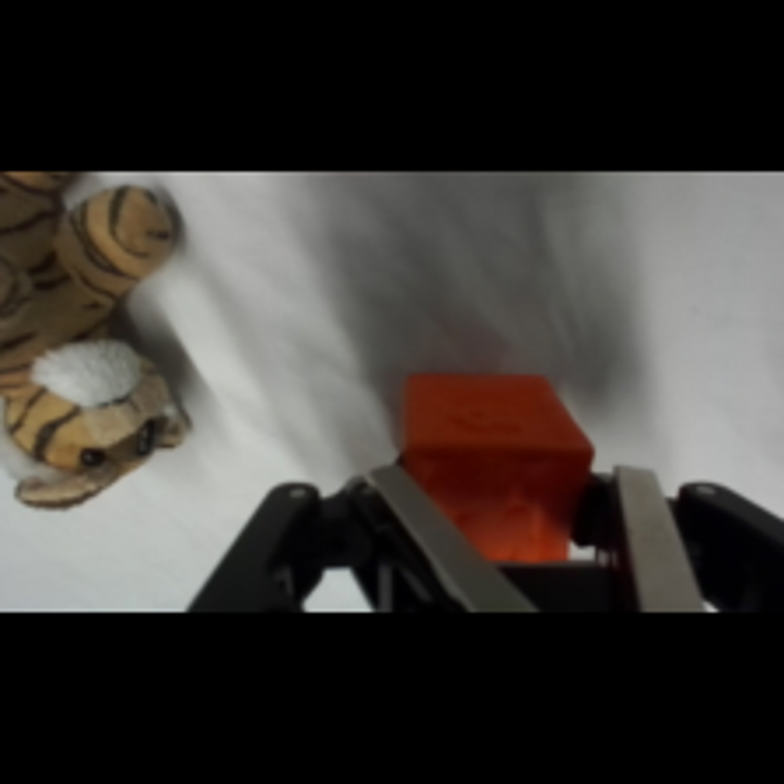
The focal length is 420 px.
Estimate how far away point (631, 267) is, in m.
0.154
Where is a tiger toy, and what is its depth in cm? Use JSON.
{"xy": [82, 411], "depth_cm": 13.7}
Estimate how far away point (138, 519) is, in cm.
22.9
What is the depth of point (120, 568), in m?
0.246
